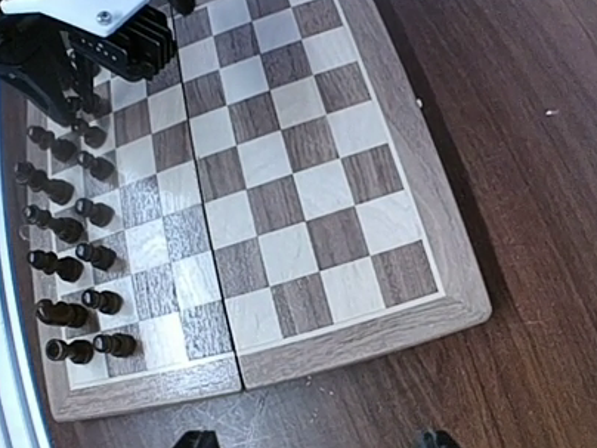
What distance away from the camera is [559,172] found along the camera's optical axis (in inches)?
11.22

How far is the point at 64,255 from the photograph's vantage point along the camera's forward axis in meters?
0.323

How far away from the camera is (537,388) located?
258 millimetres

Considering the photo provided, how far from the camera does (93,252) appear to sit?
0.293 m

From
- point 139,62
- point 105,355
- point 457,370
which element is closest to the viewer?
point 139,62

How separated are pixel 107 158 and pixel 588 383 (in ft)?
1.130

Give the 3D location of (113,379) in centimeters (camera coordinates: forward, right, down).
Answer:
(29.2, -11.6, 9.9)

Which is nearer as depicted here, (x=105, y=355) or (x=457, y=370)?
(x=457, y=370)

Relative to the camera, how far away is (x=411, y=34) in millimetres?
331

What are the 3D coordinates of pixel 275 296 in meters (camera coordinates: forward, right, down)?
(0.281, -0.013, 0.041)

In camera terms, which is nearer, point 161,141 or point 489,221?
point 489,221

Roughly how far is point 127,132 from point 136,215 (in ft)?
0.206

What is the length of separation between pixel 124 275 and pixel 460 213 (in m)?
0.213

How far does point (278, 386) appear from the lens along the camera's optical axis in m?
0.293

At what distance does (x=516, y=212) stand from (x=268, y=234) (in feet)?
0.494

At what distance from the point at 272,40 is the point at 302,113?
0.062 meters

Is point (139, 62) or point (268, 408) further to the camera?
point (268, 408)

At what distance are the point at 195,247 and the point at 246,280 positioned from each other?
3.8cm

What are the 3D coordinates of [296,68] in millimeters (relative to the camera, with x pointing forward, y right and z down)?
(316, -2, -101)

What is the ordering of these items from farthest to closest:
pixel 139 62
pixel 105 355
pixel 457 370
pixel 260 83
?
pixel 260 83 → pixel 105 355 → pixel 457 370 → pixel 139 62

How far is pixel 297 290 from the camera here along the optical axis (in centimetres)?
28.0

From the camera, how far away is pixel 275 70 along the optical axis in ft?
1.047

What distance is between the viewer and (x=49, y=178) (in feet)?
1.126
